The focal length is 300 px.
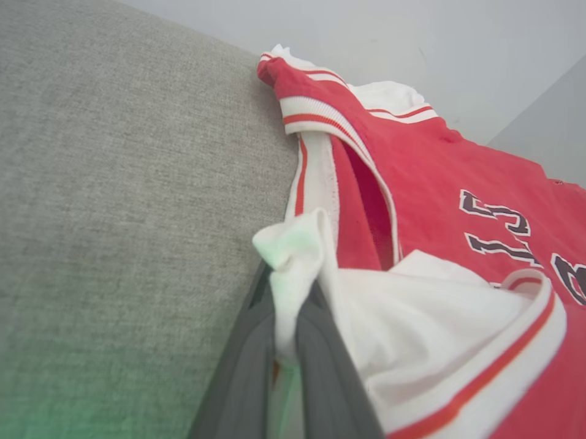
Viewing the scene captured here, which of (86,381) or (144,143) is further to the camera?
(144,143)

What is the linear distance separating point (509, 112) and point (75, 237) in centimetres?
68.1

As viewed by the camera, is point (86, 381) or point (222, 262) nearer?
point (86, 381)

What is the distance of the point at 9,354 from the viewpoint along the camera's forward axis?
0.068 meters

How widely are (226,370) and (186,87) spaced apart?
14.5 centimetres

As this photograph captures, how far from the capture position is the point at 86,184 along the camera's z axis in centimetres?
10.0

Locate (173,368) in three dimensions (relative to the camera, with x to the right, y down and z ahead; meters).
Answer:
(-0.032, 0.040, 0.080)

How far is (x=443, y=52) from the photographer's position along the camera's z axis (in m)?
0.444

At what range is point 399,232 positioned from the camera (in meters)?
0.143

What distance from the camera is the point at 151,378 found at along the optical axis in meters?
0.077

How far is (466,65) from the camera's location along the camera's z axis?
1.519 ft

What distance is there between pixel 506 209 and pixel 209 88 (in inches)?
8.49

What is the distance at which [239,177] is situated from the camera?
129 millimetres

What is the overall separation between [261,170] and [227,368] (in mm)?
93

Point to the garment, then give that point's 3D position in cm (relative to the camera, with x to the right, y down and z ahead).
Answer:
(430,165), at (9.5, -3.8, 20.8)

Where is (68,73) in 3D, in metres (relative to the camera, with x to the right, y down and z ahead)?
(-0.102, -0.067, 0.129)

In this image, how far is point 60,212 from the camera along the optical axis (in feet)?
0.299

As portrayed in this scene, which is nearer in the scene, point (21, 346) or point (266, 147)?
point (21, 346)
